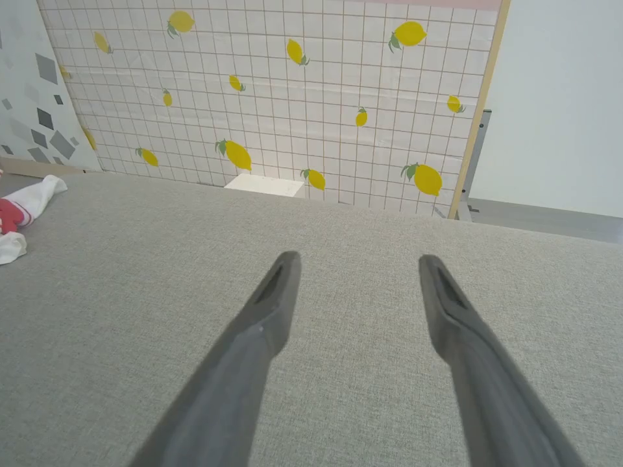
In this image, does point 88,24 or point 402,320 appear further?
point 88,24

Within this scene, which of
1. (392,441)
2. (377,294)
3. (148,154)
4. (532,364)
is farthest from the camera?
(148,154)

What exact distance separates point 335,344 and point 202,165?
989 mm

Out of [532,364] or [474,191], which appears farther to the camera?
[474,191]

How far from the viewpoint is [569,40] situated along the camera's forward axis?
0.739m

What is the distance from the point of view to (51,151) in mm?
1281

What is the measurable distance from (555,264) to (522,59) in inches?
29.68

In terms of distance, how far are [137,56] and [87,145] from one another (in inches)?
17.16

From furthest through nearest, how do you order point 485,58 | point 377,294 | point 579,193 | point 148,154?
point 148,154
point 579,193
point 485,58
point 377,294

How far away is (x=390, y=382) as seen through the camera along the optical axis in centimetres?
22.2

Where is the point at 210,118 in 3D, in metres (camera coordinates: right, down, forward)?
(-0.302, -0.348, 0.998)

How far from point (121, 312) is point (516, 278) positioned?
0.374m

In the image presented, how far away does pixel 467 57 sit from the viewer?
69.5 centimetres

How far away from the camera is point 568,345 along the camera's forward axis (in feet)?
0.796

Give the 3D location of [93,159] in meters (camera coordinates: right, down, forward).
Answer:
(-0.793, -0.272, 1.239)

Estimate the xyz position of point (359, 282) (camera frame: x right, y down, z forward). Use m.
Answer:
(0.047, 0.048, 0.308)

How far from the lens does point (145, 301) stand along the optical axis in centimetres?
29.3

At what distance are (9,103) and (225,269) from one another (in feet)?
4.656

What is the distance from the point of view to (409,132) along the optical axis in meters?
0.829

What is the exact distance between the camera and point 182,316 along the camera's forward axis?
0.278 meters

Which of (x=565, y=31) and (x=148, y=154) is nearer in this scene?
(x=565, y=31)

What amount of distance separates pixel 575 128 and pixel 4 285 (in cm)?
123.1

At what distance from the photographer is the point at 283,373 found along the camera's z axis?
0.230m
